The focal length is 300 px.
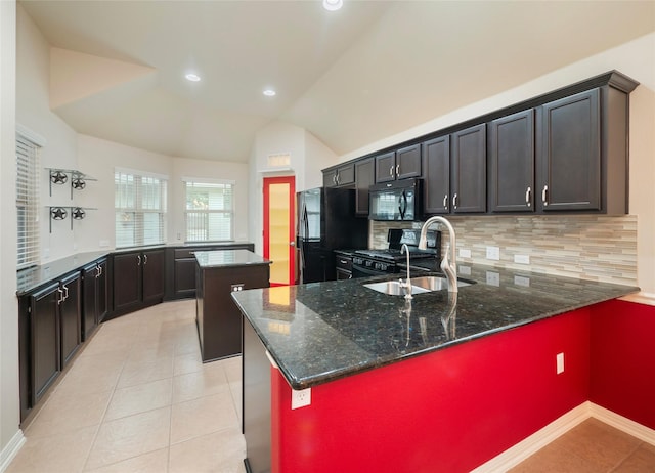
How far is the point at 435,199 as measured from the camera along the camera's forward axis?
3096 mm

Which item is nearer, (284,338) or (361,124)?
(284,338)

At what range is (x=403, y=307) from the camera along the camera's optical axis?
1510 millimetres

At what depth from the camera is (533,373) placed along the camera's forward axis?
1736 millimetres

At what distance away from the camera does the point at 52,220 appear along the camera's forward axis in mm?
3434

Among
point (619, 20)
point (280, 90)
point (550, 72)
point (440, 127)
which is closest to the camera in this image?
point (619, 20)

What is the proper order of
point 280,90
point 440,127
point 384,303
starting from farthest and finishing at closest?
point 280,90, point 440,127, point 384,303

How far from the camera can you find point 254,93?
4.31 meters

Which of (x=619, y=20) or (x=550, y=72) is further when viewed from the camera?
(x=550, y=72)

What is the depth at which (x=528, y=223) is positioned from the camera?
2598 mm

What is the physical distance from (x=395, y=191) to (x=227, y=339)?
248 cm

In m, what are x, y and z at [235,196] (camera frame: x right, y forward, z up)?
(-1.96, 6.41, 0.87)

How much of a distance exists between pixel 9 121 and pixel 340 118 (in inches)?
137

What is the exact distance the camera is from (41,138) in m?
3.12

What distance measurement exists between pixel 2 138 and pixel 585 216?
3.88 meters

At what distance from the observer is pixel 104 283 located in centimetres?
411

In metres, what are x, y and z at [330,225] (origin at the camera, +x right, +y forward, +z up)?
(0.04, 4.42, 0.16)

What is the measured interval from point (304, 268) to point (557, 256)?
3.13 metres

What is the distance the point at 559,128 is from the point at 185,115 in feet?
16.4

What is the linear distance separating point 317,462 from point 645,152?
8.51 feet

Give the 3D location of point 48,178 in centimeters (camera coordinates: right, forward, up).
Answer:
(-312, 334, 65)

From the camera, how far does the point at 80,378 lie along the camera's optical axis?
2711 mm

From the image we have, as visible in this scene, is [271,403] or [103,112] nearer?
[271,403]
